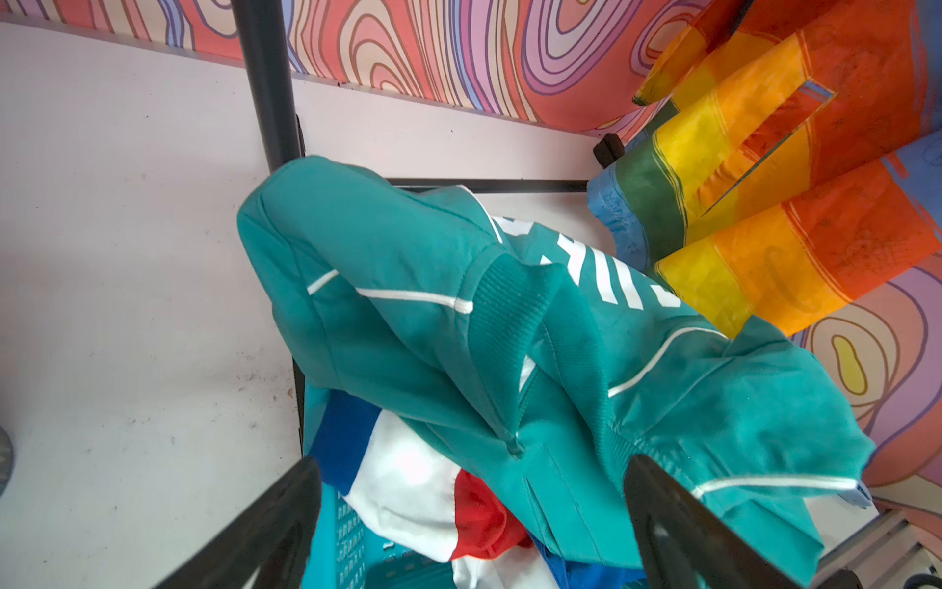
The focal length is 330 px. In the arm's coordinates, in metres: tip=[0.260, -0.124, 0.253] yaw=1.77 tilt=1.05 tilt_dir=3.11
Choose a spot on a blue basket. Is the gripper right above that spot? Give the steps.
Blue basket: pixel (394, 569)
Where the gripper would land: (388, 489)
Gap right in the picture: about 0.025 m
Gap up in the picture: about -0.051 m
Picture right, in the arm's axes = (cos(yaw), sin(yaw)) = (cos(1.77), sin(1.77)) = (-0.198, 0.980)
Picture up, in the arm's axes = (-sin(yaw), cos(yaw)) = (-0.980, -0.198)
Move = gap right * picture right + gap up * picture up = 0.025 * (-0.198, 0.980) + (-0.051) * (-0.980, -0.198) = (0.045, 0.035) m
Goal = tip + move = (0.260, -0.124) + (0.045, 0.035) = (0.305, -0.089) m
Length of the move = sqrt(0.045^2 + 0.035^2) = 0.057 m
Lined up (within 0.02 m)? 0.057 >= 0.02, so no
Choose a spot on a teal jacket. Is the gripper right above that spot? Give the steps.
Teal jacket: pixel (537, 359)
Where the gripper would land: (388, 489)
Gap right in the picture: about 0.075 m
Gap up in the picture: about 0.069 m
Picture right, in the arm's axes = (cos(yaw), sin(yaw)) = (cos(1.77), sin(1.77)) = (-0.198, 0.980)
Picture up, in the arm's axes = (-sin(yaw), cos(yaw)) = (-0.980, -0.198)
Move = gap right * picture right + gap up * picture up = 0.075 * (-0.198, 0.980) + 0.069 * (-0.980, -0.198) = (-0.082, 0.060) m
Goal = tip + move = (0.260, -0.124) + (-0.082, 0.060) = (0.178, -0.064) m
Length of the move = sqrt((-0.082)^2 + 0.060^2) = 0.102 m
Lined up (within 0.02 m)? 0.102 >= 0.02, so no
